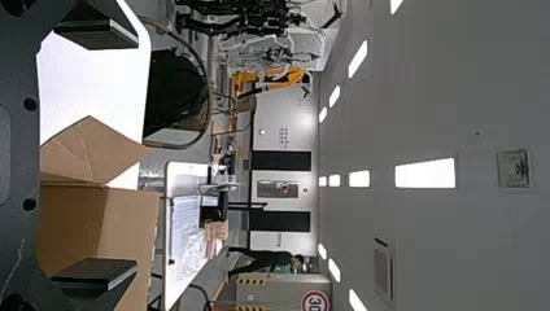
[request] Depth-wise, how much farther is point column 475, row 125 than the box near column 70, row 213 in centimeters?
[reply] roughly 188 centimetres
[request] is point column 537, row 33 further away than 80 centimetres from cam
[reply] yes
[request] Which would the camera see as farther away: point column 213, row 157 or point column 531, row 183?
[reply] point column 213, row 157
[request] Is point column 155, row 113 nearer than 80 centimetres to the camera or not?
[reply] no
[request] is the camera less than 67 centimetres away from point column 97, row 103
[reply] yes
[request] Let me know the depth of point column 498, row 83. Use centimeters.
[reply] roughly 201 centimetres
